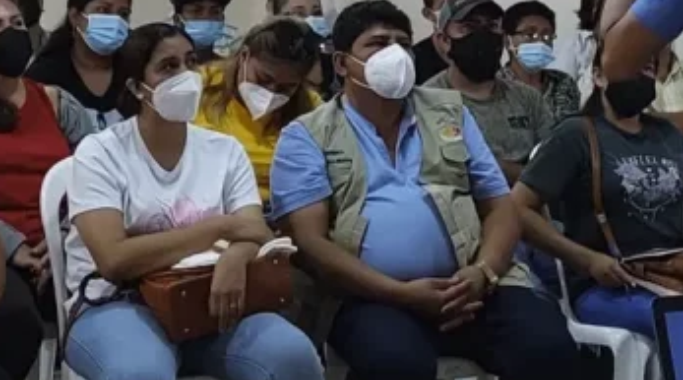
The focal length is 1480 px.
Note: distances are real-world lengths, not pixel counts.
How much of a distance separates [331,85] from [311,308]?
1440mm

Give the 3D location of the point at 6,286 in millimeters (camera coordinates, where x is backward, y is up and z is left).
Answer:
(-3233, -208, 725)

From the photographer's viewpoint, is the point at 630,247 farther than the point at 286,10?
No

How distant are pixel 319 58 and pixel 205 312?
1254 millimetres

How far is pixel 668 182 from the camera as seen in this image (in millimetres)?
3527

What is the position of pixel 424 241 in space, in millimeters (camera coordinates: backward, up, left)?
(-3203, -110, -179)

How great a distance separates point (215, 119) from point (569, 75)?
1783 millimetres

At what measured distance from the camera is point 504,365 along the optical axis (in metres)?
3.07

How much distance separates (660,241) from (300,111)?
93 centimetres

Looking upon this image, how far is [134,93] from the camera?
318cm

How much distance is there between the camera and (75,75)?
4.14m

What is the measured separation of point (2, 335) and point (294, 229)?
0.65 m

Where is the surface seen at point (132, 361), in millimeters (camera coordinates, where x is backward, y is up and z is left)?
(-2818, -322, 393)

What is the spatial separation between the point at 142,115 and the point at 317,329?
0.62 metres

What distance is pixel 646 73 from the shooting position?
3708mm

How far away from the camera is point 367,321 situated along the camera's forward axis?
121 inches

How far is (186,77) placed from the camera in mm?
3111

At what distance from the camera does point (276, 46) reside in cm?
365

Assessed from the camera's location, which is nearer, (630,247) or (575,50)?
(630,247)

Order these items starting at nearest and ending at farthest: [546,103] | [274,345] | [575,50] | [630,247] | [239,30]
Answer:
[274,345]
[630,247]
[546,103]
[575,50]
[239,30]

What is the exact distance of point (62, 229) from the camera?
3.24m

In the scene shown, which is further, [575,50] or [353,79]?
[575,50]

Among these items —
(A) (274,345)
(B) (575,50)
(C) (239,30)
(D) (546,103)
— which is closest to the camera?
(A) (274,345)
